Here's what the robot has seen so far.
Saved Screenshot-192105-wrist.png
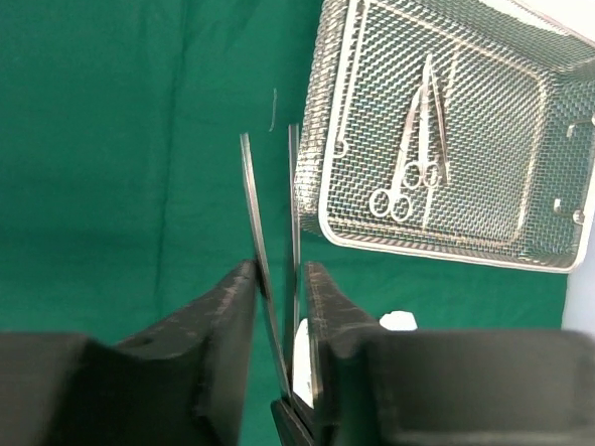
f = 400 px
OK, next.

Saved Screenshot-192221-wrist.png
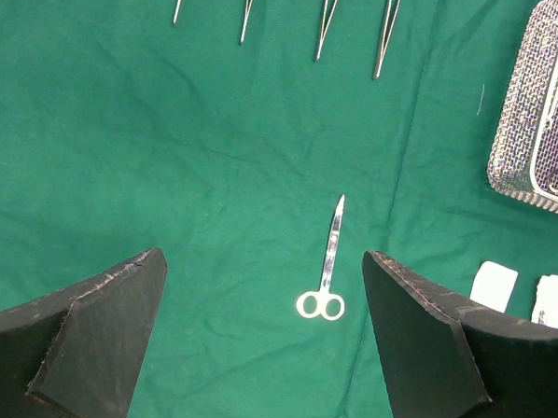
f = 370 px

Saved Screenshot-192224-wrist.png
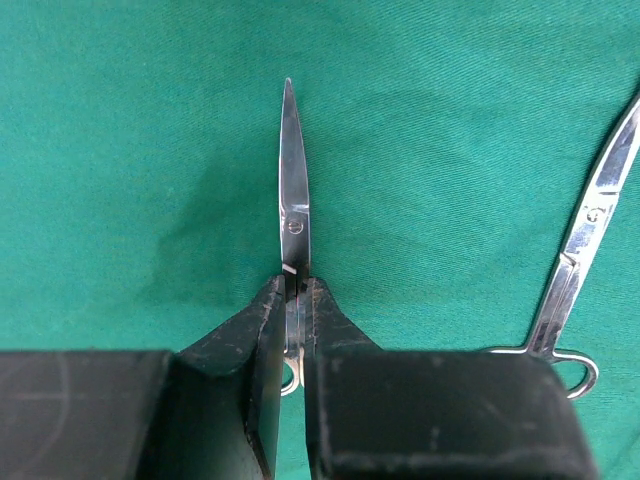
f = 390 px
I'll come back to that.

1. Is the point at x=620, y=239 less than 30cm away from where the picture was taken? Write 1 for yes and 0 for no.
1
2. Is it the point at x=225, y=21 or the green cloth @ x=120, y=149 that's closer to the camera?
point at x=225, y=21
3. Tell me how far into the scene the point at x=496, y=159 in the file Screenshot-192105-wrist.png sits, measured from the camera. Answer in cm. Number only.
46.5
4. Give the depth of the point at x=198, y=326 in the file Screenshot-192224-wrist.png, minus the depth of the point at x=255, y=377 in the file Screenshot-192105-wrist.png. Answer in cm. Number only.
-20.0
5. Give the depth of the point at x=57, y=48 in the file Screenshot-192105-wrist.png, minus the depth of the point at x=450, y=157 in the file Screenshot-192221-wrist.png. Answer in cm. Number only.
-15.4
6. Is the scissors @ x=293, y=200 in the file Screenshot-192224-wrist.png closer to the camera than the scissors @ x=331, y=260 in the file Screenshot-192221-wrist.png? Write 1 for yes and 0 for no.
1
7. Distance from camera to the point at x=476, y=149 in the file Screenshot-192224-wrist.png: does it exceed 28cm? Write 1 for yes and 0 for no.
0
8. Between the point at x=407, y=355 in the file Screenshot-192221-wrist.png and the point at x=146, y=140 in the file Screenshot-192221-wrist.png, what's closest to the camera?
point at x=407, y=355 in the file Screenshot-192221-wrist.png
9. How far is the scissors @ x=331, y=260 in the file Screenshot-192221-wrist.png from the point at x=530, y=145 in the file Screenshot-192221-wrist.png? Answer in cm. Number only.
23.6
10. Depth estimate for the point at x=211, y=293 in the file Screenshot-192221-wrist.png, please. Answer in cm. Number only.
36.9
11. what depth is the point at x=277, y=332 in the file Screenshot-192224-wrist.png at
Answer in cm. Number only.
11.7
